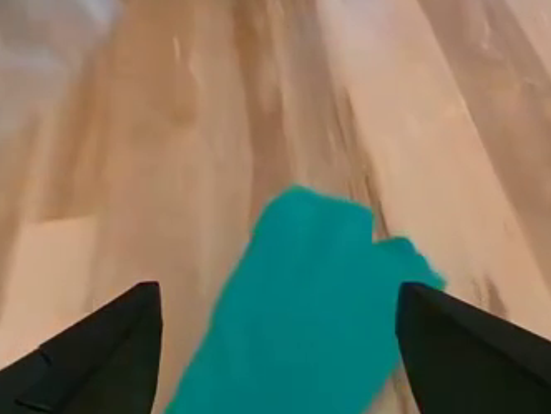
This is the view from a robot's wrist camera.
[request] Quick one: depth of the point at (22, 336)? Reply in plain English.
[reply] It's about 0.239 m away.
[request] What depth would a depth sensor at the camera report for the point at (538, 343)? Reply in plain English.
[reply] Estimated at 0.081 m.
[request] Need depth of the point at (256, 15) from the camera. Reply in plain English.
[reply] Close to 0.380 m.
[request] Tell me which of the point at (55, 205) and the point at (400, 7) sits nearer to the lens. Reply in plain English.
[reply] Should be the point at (55, 205).
